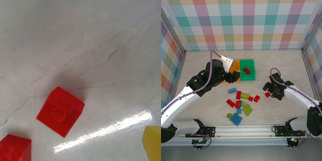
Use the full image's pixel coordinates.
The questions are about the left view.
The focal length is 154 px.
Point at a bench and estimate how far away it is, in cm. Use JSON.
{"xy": [97, 29], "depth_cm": 13.5}
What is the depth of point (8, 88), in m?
0.171
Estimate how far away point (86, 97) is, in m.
0.150
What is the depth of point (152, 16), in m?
0.122
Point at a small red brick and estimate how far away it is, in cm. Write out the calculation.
Location: (60, 111)
Edge pixels: (49, 127), (71, 95)
Size in pixels = sqrt((71 - 49)^2 + (127 - 95)^2) = 39 px
Real size ≈ 3.5 cm
Depth = focal length * real size / size in pixels = 154 * 3.5 / 39 = 13.8 cm
